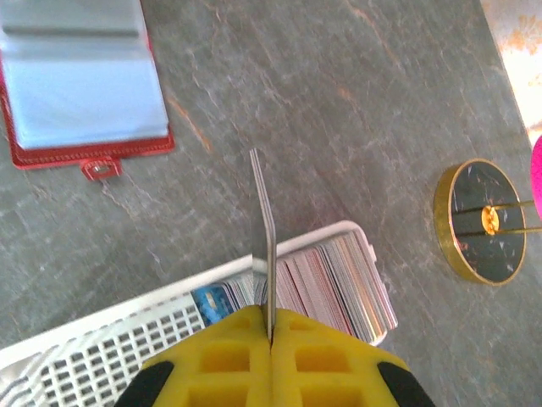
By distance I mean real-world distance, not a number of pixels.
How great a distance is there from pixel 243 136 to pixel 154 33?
4.35 inches

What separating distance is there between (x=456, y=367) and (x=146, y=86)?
0.425 meters

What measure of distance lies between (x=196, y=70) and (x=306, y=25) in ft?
0.462

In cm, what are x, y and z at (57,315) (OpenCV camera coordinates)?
(-14.2, 7.4, 21.4)

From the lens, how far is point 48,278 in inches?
8.46

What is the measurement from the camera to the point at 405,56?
1.355 feet

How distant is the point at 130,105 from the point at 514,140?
0.539 m

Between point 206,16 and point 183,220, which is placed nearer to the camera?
point 183,220

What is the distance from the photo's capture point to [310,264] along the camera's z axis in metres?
0.239

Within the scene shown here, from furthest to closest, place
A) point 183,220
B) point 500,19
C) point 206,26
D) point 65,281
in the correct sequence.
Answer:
1. point 500,19
2. point 206,26
3. point 183,220
4. point 65,281

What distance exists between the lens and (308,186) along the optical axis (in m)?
0.317

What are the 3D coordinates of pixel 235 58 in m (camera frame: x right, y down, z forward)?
(-0.036, -0.130, 0.302)

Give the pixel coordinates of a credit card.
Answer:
[264,222]

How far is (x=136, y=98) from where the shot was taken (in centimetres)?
24.8

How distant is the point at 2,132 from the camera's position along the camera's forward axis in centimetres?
21.5

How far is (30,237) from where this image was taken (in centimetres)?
21.4

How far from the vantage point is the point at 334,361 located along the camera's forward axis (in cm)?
7.1

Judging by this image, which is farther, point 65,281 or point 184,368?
point 65,281
